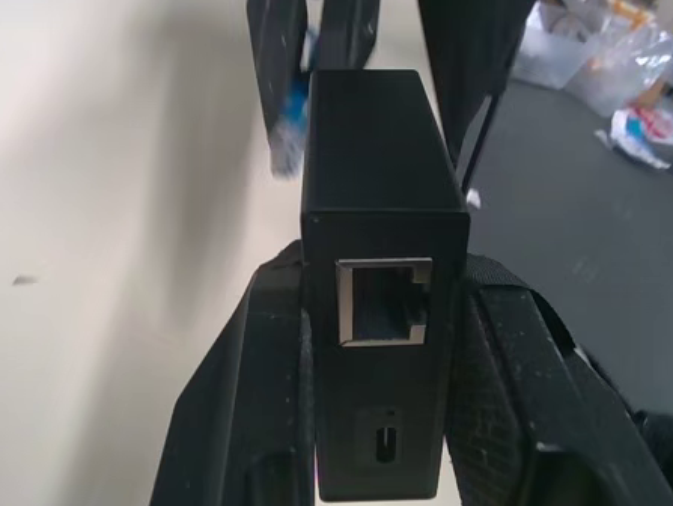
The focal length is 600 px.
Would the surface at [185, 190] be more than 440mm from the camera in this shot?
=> no
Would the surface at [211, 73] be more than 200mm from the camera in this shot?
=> yes
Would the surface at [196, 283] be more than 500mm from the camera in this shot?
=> no
